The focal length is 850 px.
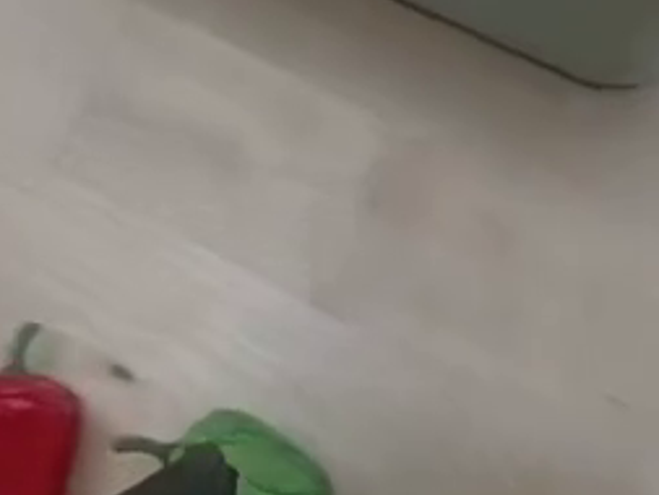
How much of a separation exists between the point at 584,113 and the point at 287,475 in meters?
0.111

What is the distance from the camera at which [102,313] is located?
0.201m

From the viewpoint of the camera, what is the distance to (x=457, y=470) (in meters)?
0.187

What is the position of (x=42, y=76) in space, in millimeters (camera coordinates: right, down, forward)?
(-69, -40, 216)

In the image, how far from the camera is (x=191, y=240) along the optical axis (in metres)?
0.203

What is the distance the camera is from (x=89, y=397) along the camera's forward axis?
196mm

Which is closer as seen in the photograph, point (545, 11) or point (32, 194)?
point (545, 11)

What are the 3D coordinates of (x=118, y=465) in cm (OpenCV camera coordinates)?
(-4.8, 5.0, 19.2)

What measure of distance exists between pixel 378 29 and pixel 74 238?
8.9 centimetres

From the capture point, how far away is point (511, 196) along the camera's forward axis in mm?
201

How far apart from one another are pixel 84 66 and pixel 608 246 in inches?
5.25

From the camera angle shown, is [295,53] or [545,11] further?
[295,53]

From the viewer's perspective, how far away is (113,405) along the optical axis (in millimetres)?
195

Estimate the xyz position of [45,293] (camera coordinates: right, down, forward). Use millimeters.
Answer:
(-66, 11, 203)

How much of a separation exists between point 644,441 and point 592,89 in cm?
8.5

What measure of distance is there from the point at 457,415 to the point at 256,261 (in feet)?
0.193

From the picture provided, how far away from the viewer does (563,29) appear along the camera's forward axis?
180 mm

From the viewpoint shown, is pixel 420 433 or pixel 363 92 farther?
pixel 363 92

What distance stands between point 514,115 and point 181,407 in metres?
0.105

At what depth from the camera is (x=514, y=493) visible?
0.184m

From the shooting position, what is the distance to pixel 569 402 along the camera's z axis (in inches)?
7.42
